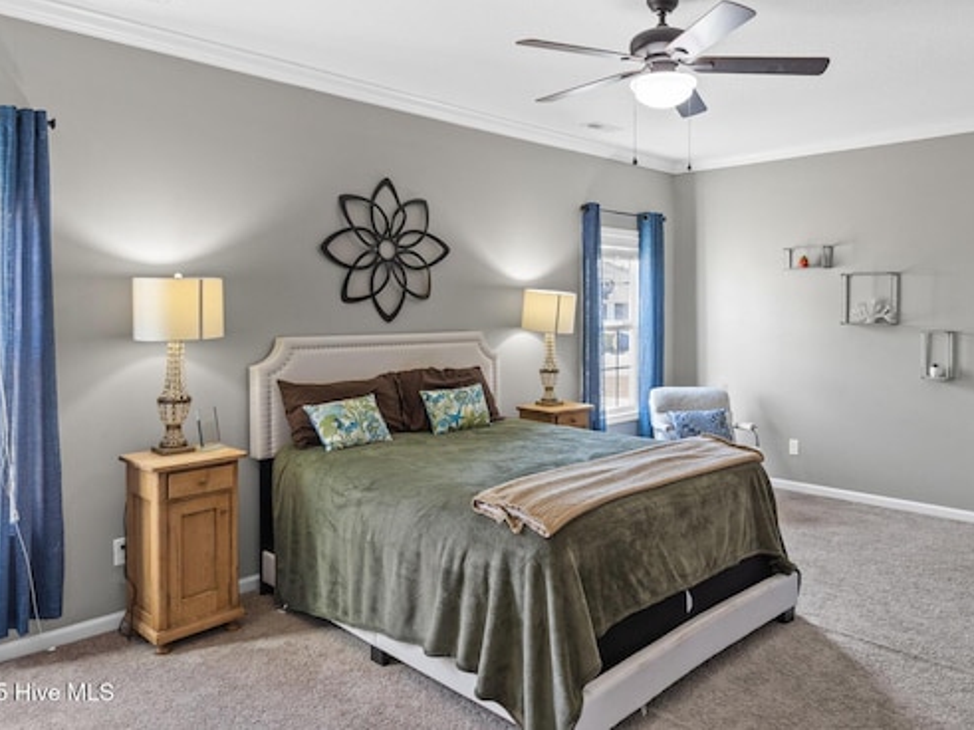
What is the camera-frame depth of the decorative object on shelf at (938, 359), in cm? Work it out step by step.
Edges: (940, 329), (940, 382)
True size across the view ≈ 36.7 cm
Size in the image = 382 - 329 = 53 px
Focal length ≈ 760 px
Depth = focal length × true size / size in the image = 760 × 36.7 / 53 = 526.3 cm
